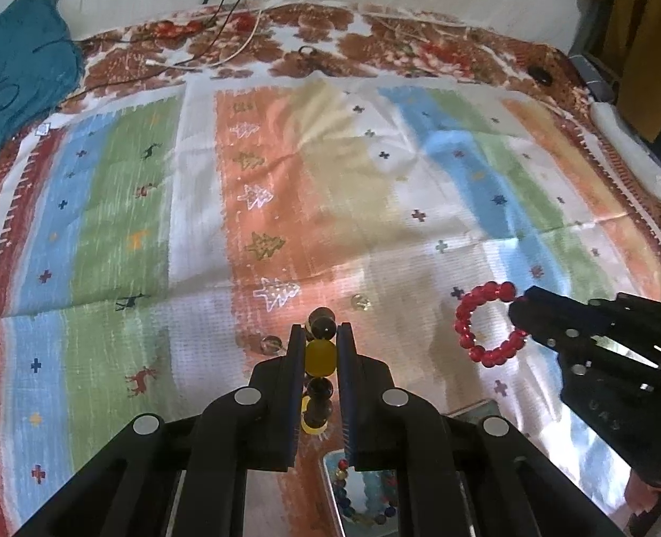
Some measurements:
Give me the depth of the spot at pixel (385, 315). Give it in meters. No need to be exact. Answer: Approximately 0.32 m.
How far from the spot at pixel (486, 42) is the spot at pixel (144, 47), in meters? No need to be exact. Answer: Approximately 0.97 m.
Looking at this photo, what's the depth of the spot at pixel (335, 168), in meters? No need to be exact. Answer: Approximately 0.42 m.
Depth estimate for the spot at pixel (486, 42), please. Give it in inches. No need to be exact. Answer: Approximately 30 in.
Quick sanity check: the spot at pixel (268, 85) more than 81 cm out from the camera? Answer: No.
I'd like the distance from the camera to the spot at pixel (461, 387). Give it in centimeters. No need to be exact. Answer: Approximately 28 cm.
